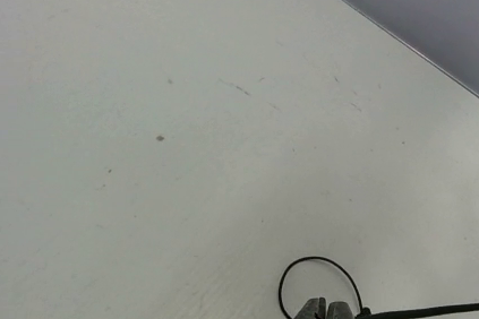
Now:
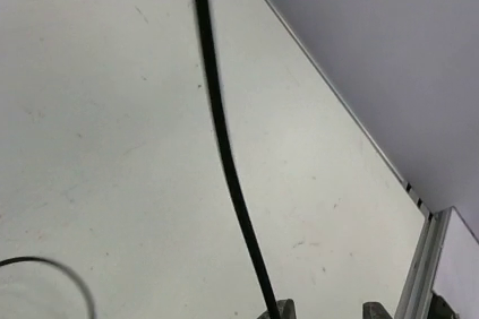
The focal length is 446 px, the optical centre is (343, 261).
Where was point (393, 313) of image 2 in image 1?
out of view
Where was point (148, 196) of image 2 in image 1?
[398, 228]
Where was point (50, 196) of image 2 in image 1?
[348, 241]
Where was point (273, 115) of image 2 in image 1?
[457, 146]
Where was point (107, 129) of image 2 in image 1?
[362, 191]
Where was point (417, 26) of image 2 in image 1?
out of view
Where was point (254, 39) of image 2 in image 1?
[426, 92]
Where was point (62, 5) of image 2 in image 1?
[317, 120]
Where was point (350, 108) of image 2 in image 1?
out of view
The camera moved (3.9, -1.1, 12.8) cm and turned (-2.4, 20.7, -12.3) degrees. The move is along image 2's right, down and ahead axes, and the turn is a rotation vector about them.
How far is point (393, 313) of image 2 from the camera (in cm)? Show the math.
Same point in image 1: out of view, so can't triangulate
Depth by eye ≈ 49.2 cm
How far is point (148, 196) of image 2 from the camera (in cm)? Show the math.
Same point in image 1: (398, 228)
Lens distortion: small
Corrected for the turn = (398, 228) rotated by (2.4, -20.7, 12.3) degrees = (244, 203)
Parallax in x = 244 − 148 = 96 px
Pixels from centre = 244 − 343 = -99 px
Depth = (focal length × move right − pixels from centre × move ahead) / parallax = (446 × 3.9 − (-99) × 12.8) / 96 = (1739.4 − (-1267.2)) / 96 = 3006.6 / 96 = 31.3 cm
